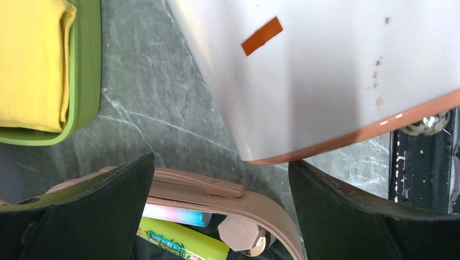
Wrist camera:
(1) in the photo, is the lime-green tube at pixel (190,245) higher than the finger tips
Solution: no
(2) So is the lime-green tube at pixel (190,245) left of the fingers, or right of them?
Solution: left
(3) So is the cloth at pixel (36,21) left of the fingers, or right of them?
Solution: left
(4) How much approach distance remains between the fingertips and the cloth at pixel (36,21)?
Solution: 24 centimeters
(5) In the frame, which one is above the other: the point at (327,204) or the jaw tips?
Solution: the jaw tips
